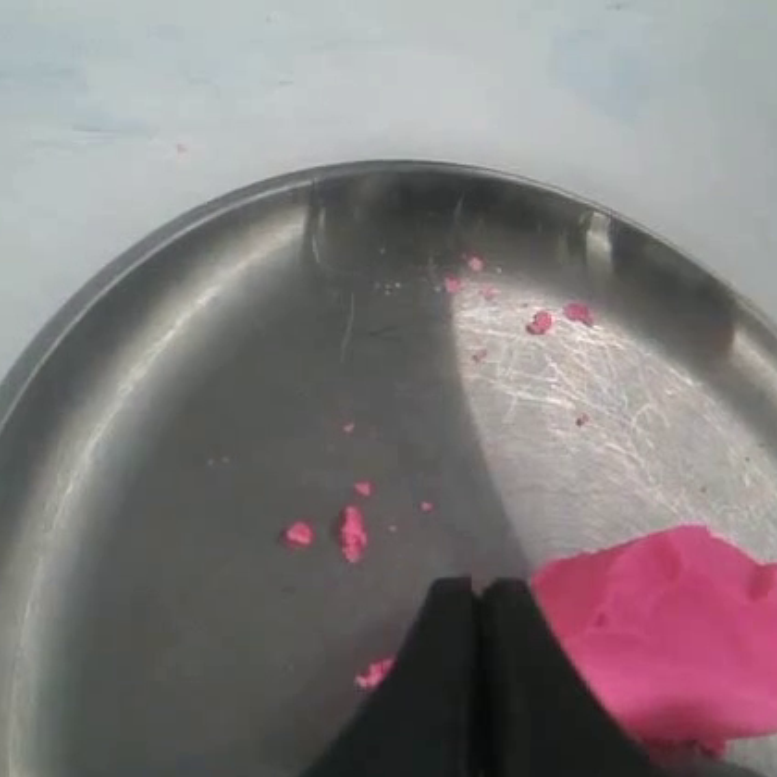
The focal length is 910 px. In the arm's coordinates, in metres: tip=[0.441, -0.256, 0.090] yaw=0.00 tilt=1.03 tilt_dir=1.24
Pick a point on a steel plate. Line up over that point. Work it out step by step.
Steel plate: pixel (124, 666)
Spot straight below the gripper: (319, 740)
Error right in the picture ≈ -0.036 m
Error up in the picture ≈ 0.007 m
Picture right, in the arm's axes = (cos(yaw), sin(yaw)) = (cos(0.00), sin(0.00)) = (1.000, 0.000)
Picture up, in the arm's axes = (-sin(yaw), cos(yaw)) = (0.000, 1.000)
Move = error right × picture right + error up × picture up = -0.036 × (1.000, 0.000) + 0.007 × (0.000, 1.000) = (-0.036, 0.007) m
New position = tip + move = (0.441, -0.256) + (-0.036, 0.007) = (0.405, -0.249) m
Length of the move = √((-0.036)² + 0.007²) = 0.037 m
Lined up to begin with (within 0.02 m)? 0.037 ≥ 0.02, so no
